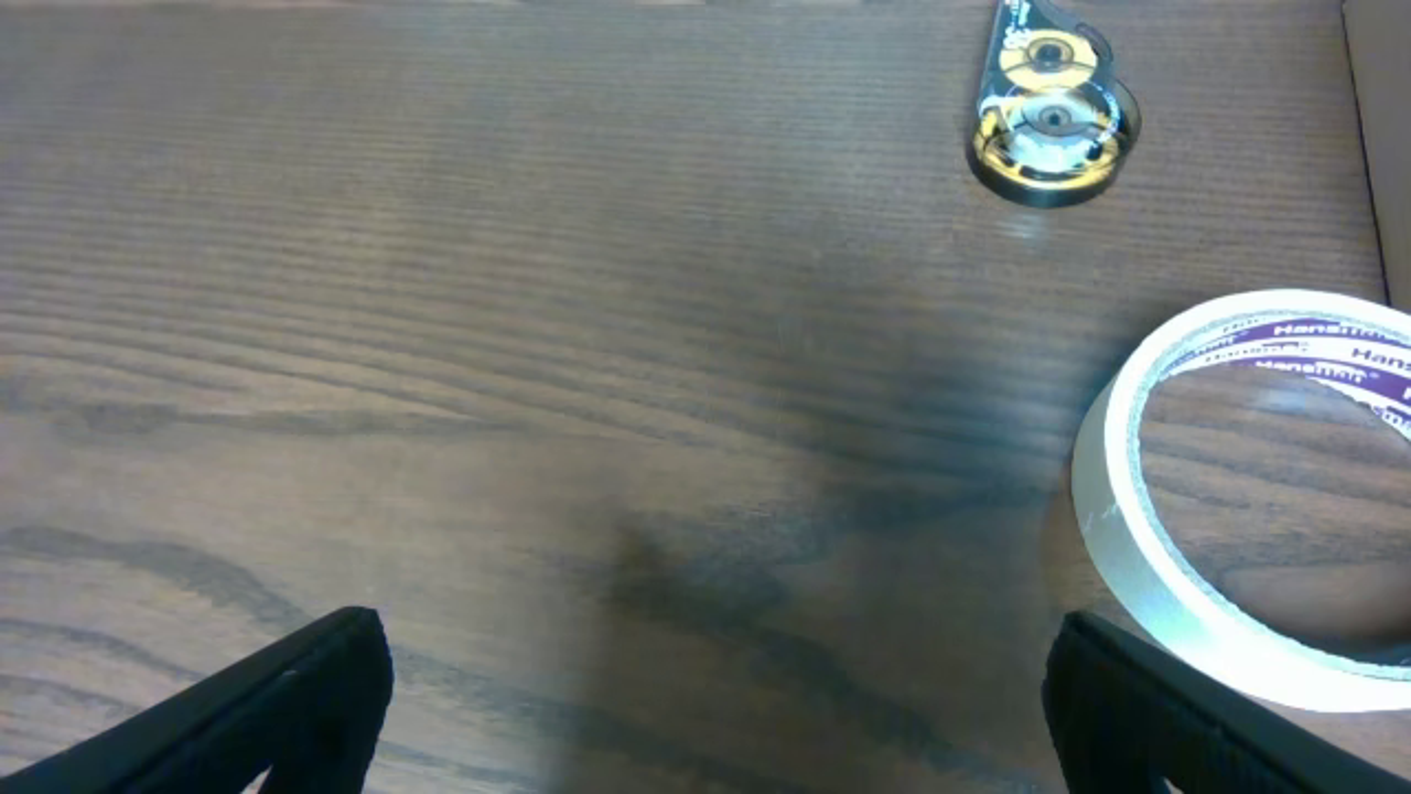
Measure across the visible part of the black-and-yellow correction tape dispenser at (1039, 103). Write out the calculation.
True span ≈ 4.8 cm
Opposite edges: (979, 89), (1138, 126)
Span in pixels = √((1138 − 979)² + (126 − 89)²) = 163 px
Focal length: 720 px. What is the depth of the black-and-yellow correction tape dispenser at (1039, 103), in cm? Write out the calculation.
Distance = focal length × true span ÷ span in pixels = 720 × 4.8 ÷ 163 = 21.2 cm
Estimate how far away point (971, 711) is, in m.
0.159
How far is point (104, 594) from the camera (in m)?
0.199
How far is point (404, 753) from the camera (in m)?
0.171
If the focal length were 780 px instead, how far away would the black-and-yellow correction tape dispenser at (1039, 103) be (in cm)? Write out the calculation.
Distance = focal length × true span ÷ span in pixels = 780 × 4.8 ÷ 163 = 23.0 cm
